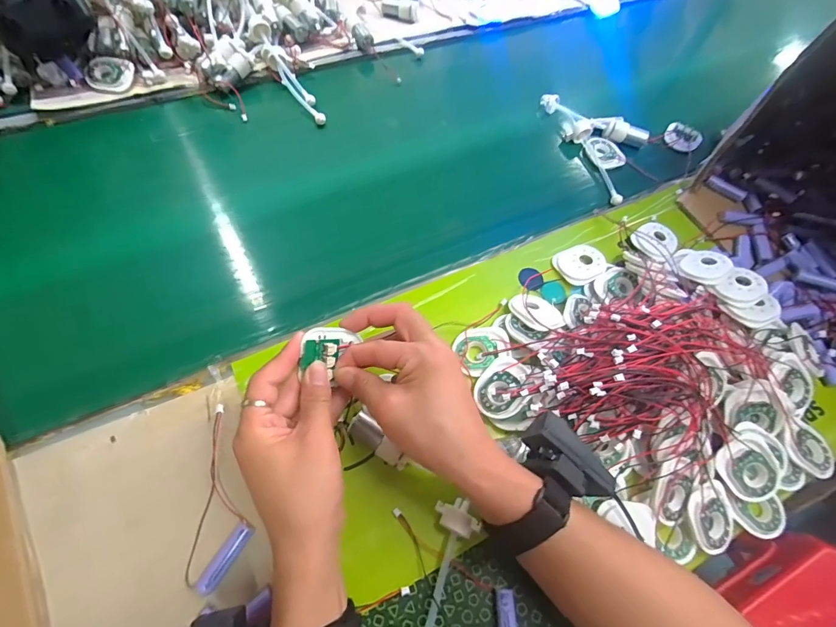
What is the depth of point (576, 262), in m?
0.464
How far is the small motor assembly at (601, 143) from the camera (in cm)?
60.2
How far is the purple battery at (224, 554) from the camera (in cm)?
31.9
